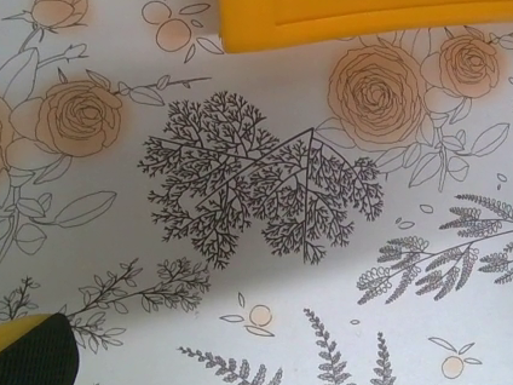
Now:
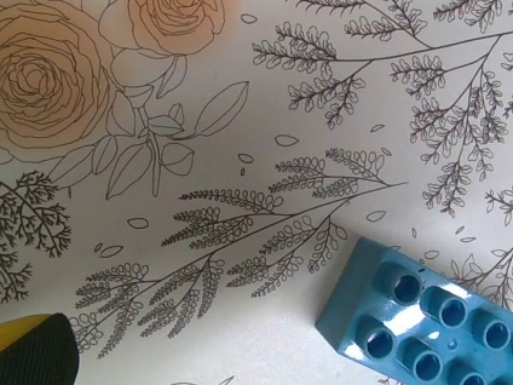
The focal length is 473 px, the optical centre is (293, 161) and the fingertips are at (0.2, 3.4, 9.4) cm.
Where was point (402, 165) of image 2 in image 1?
out of view
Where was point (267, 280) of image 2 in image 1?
[507, 272]
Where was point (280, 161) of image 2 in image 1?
out of view
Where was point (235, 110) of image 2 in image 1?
[498, 142]
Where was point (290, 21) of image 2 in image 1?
out of view
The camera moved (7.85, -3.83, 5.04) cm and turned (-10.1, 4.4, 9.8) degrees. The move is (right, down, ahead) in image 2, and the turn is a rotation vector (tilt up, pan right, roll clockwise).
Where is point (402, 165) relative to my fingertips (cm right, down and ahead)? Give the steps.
Match in image 1: out of view, so can't triangulate
Depth by eye ≈ 15.0 cm
Right of the camera = (x − centre x) × depth ÷ focal length = (402 − 293) × 15.0 ÷ 473 = 3.5 cm
Down from the camera = (y − centre y) × depth ÷ focal length = (165 − 161) × 15.0 ÷ 473 = 0.1 cm
Offset = (right, down, depth) − fingertips = (3.5, 0.1, 15.0) − (0.2, 3.4, 9.4) = (3.3, -3.3, 5.6) cm
Between the fingers? no
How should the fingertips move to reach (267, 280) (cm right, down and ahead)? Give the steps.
Match in image 1: (507, 272)
Lens distortion: small
Corrected for the turn = (507, 272) rotated by (10.1, -4.4, -9.8) degrees = (469, 152)
Disparity in x = 469 − 267 = 202 px
Pixels from centre = 469 − 293 = 176 px
Depth = (focal length × move right − pixels from centre × move ahead) ÷ disparity = (473 × 7.85 − 176 × 5.04) ÷ 202 = (3713.05 − 887.04) ÷ 202 = 2826.01 ÷ 202 = 14.0 cm
Right of the camera = (x − centre x) × depth ÷ focal length = (267 − 293) × 14.0 ÷ 473 = -0.8 cm
Down from the camera = (y − centre y) × depth ÷ focal length = (280 − 161) × 14.0 ÷ 473 = 3.5 cm
Offset = (right, down, depth) − fingertips = (-0.8, 3.5, 14.0) − (0.2, 3.4, 9.4) = (-1.0, 0.1, 4.6) cm
Between the fingers? no
